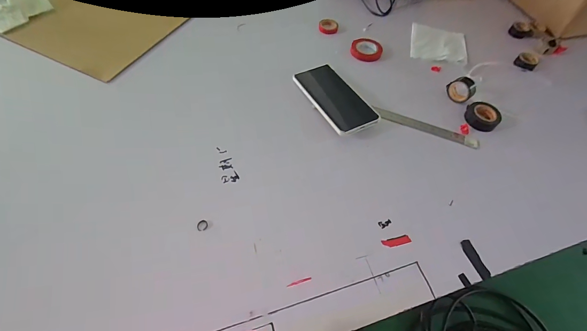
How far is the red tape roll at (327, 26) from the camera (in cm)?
63.7
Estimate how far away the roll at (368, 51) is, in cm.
59.8
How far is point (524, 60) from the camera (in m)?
0.59
